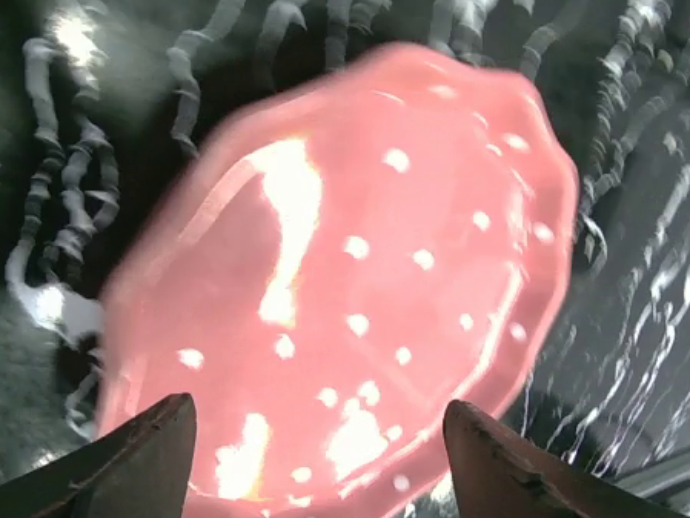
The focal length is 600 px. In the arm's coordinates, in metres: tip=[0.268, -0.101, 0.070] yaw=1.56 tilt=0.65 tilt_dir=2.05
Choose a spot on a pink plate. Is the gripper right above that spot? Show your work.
Pink plate: at (351, 268)
Where the gripper would land: (229, 318)
Gap right in the image ≈ 0.045 m
Gap up in the image ≈ 0.004 m
Image right, in the arm's axes = (cos(yaw), sin(yaw)) = (cos(1.56), sin(1.56)) = (0.011, 1.000)
Image up, in the arm's axes = (-sin(yaw), cos(yaw)) = (-1.000, 0.011)
Move = gap right × image right + gap up × image up = 0.045 × (0.011, 1.000) + 0.004 × (-1.000, 0.011) = (-0.004, 0.045) m
New position = tip + move = (0.268, -0.101) + (-0.004, 0.045) = (0.264, -0.056) m
Length of the move = √((-0.004)² + 0.045²) = 0.045 m
Lined up (within 0.02 m)? 0.045 ≥ 0.02, so no
